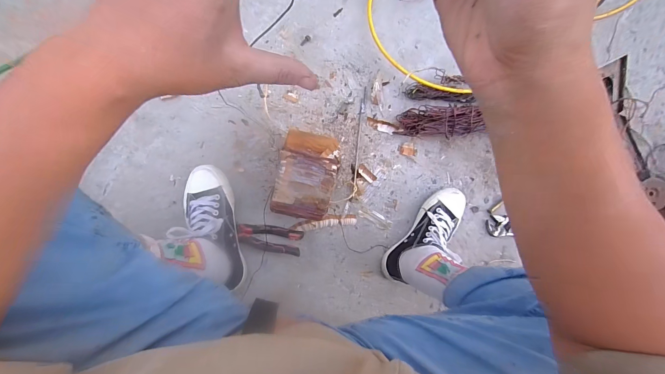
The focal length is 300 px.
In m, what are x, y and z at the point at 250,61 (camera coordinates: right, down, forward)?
(-0.054, -0.083, 0.195)

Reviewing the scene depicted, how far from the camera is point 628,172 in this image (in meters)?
0.164

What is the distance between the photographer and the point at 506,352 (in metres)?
0.327

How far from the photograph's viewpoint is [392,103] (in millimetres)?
693

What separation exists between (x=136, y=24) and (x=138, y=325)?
284 mm

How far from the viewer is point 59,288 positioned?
0.265 metres

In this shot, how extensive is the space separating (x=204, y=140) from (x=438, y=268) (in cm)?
53.6

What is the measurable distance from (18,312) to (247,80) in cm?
25.9

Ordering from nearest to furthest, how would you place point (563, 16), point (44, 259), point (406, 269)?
point (563, 16) < point (44, 259) < point (406, 269)

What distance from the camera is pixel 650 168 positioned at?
828mm

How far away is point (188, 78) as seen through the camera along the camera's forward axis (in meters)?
0.180

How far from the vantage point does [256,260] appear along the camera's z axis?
61.5 centimetres

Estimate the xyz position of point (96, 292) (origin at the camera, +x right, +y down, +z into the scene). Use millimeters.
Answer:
(-229, 103, 288)

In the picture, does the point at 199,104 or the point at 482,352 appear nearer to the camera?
the point at 482,352

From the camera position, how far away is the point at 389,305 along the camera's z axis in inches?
26.52

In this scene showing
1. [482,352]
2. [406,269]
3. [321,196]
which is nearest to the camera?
[482,352]

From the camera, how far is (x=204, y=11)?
162 mm

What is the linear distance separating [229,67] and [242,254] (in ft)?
1.588

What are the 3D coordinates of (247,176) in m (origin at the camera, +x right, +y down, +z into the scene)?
(-0.182, -0.023, 0.638)

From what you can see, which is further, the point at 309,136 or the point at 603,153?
the point at 309,136

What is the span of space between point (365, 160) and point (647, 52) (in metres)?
0.854

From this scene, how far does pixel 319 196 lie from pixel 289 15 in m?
0.422

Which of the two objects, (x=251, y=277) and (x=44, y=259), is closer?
(x=44, y=259)
